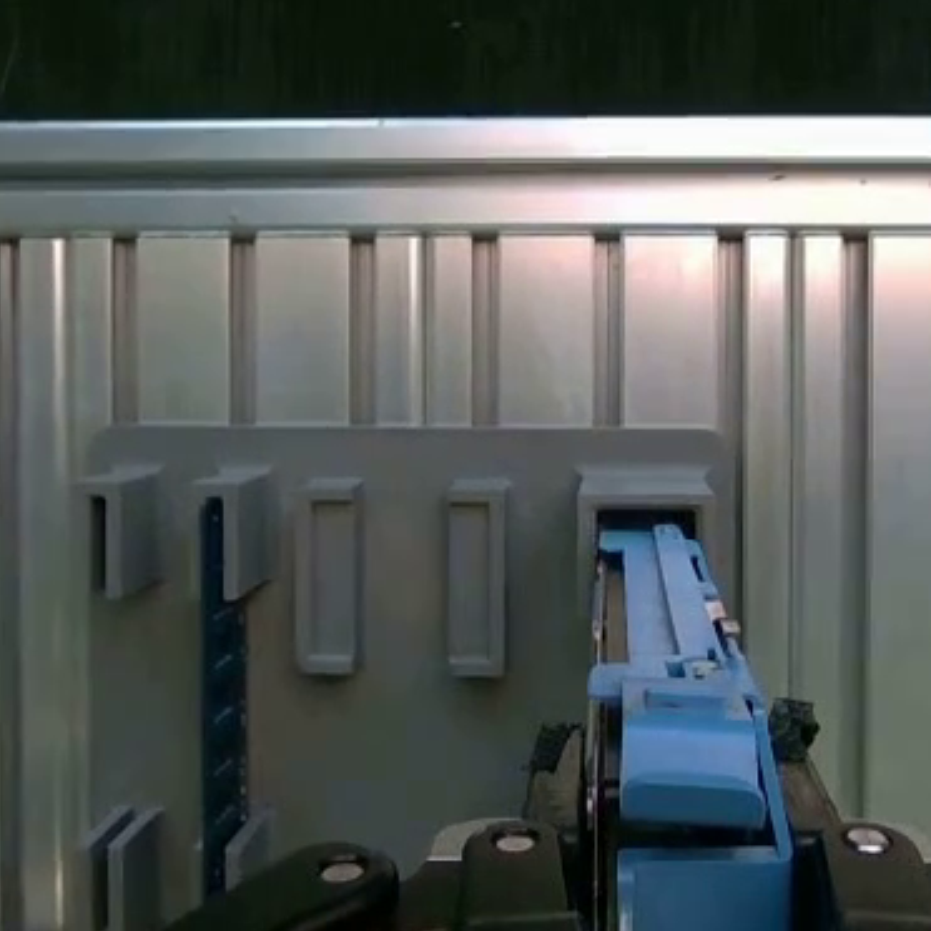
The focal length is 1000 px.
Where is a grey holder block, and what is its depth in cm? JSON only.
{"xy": [475, 503], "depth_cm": 30.5}
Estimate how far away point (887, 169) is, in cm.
31.9
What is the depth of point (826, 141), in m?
0.32
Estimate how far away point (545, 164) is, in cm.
31.9
